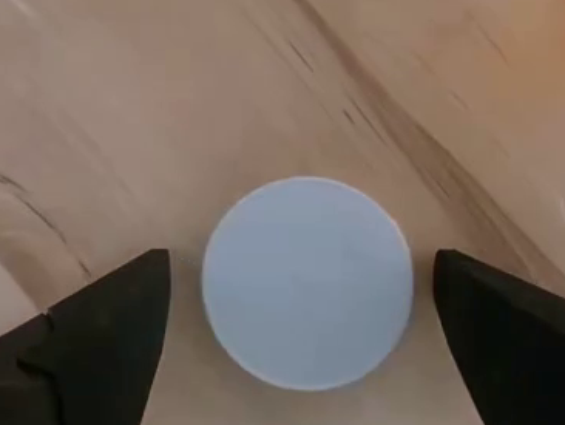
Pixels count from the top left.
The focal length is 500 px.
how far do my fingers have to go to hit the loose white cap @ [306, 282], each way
left: 0.0 inches, down: 0.0 inches and back: 0.2 inches

